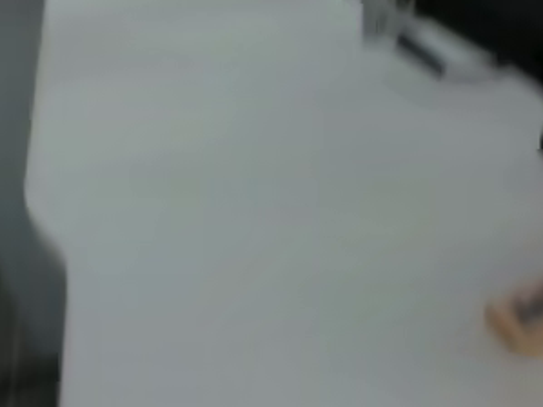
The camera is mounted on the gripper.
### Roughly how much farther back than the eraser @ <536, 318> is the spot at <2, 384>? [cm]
roughly 102 centimetres

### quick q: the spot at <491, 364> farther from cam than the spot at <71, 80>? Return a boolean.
false

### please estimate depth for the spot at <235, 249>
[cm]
roughly 48 centimetres

